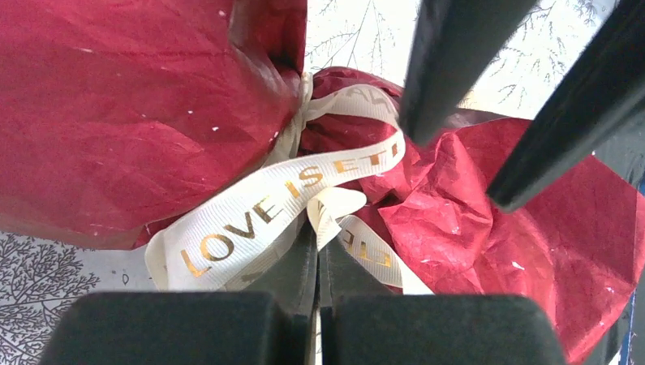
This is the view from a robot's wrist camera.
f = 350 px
From where the picture was taken, point (209, 339) is about 31 mm away.
Seen from the camera, point (172, 13) lies at a depth of 68 mm.
The distance between the lens and point (295, 179) is 99 mm.
Relative to the camera, point (22, 272) sits at a depth of 127 mm.
The camera depth at point (222, 196) is 96 mm.
Looking through the camera, point (111, 224) is about 89 mm away.
The distance between the camera and point (35, 13) comes out to 59 mm.
The distance separating point (209, 339) and point (222, 196) is roughly 68 mm.
